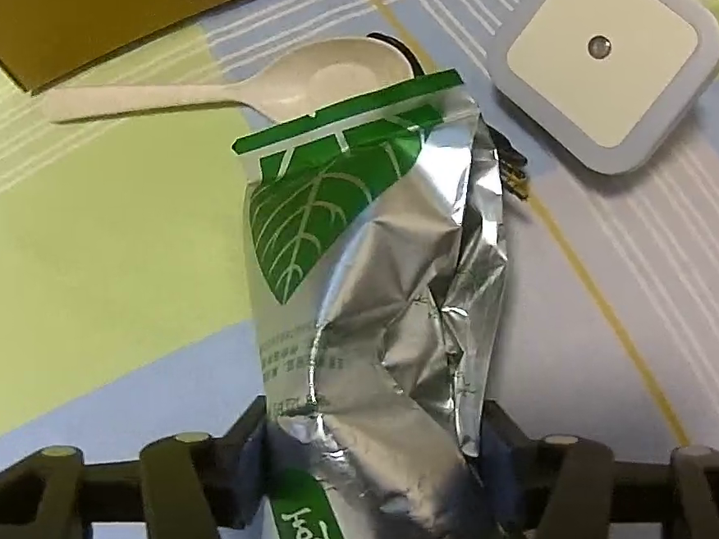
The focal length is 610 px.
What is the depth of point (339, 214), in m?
0.139
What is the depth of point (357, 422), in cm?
11.9
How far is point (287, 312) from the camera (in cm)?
13.1
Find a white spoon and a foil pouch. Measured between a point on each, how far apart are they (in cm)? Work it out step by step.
White spoon: at (316, 75), depth: about 20.7 cm
Foil pouch: at (375, 246), depth: about 13.4 cm
Gap across the image: about 6.6 cm
Depth gap = 20.7 - 13.4 = 7.3 cm
Straight-line distance = sqrt(gap across the image^2 + depth gap^2) = sqrt(6.6^2 + 7.3^2) = 9.8 cm
